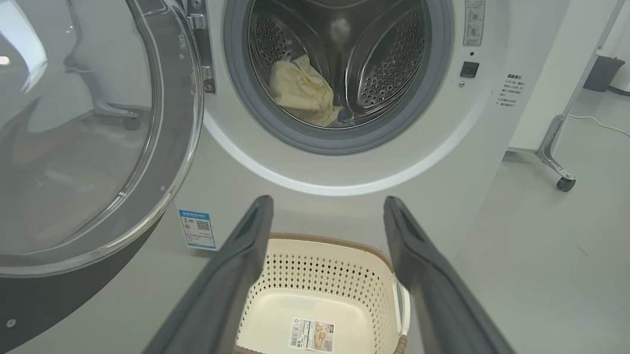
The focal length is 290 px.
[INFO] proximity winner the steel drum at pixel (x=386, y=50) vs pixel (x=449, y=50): Pixel (x=449, y=50)
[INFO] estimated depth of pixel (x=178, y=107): 0.339 m
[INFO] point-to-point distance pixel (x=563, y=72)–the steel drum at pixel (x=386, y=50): 0.809 m
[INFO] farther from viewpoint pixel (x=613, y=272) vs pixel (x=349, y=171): Pixel (x=613, y=272)
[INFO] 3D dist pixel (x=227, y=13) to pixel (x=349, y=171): 0.317 m
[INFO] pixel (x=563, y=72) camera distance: 0.972 m
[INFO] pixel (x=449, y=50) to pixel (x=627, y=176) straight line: 1.418 m
